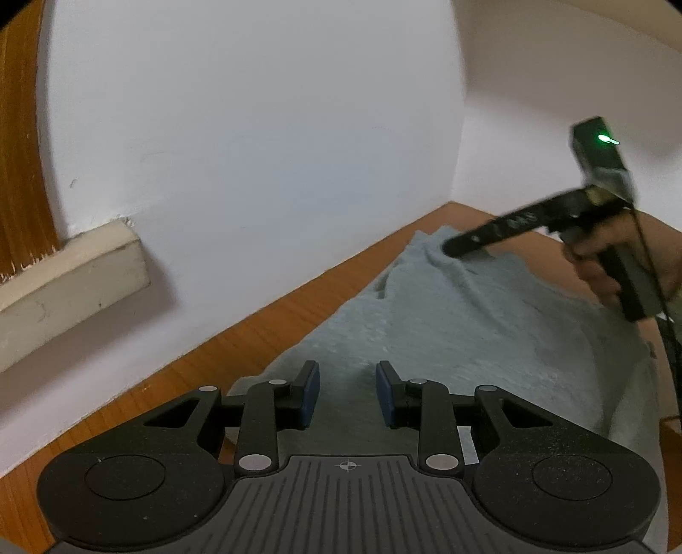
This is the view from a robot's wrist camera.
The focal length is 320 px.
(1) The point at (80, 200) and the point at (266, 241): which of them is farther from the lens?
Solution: the point at (266, 241)
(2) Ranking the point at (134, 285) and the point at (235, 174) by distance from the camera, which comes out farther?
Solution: the point at (235, 174)
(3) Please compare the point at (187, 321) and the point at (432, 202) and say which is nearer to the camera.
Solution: the point at (187, 321)
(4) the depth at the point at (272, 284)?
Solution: about 27.4 cm
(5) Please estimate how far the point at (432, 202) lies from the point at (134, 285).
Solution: about 47.9 cm
